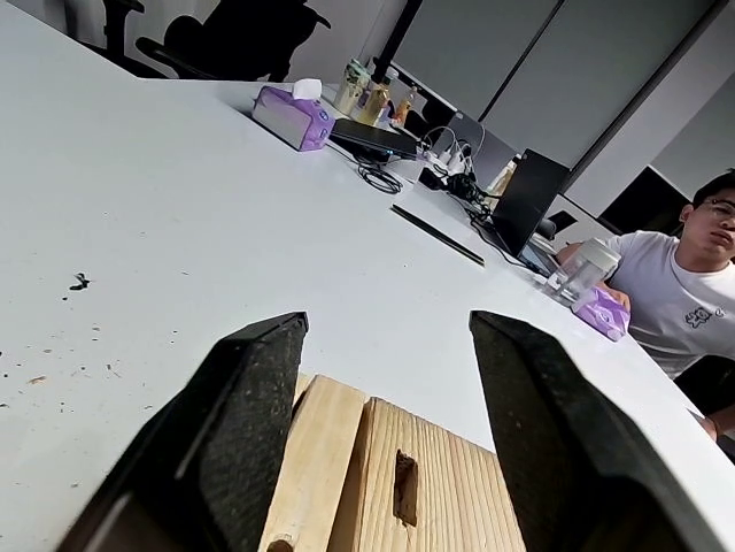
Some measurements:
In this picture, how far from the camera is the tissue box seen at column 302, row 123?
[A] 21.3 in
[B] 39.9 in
[A]
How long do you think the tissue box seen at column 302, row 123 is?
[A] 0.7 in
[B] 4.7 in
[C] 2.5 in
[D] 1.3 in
[B]
